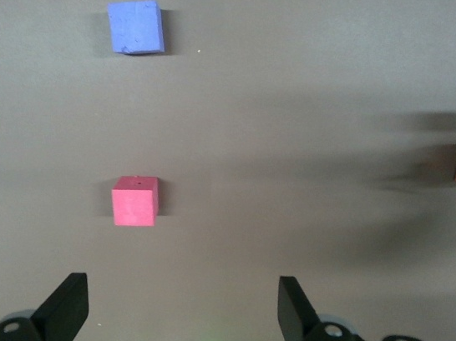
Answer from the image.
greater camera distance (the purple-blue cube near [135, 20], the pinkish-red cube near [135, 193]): the pinkish-red cube
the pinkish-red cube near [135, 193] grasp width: 0.067 metres
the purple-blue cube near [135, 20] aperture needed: 0.064 metres
